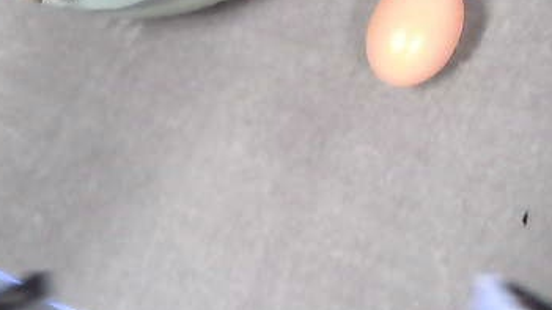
| jaw tip to the egg @ (x=417, y=21) distance (cm) | 23 |
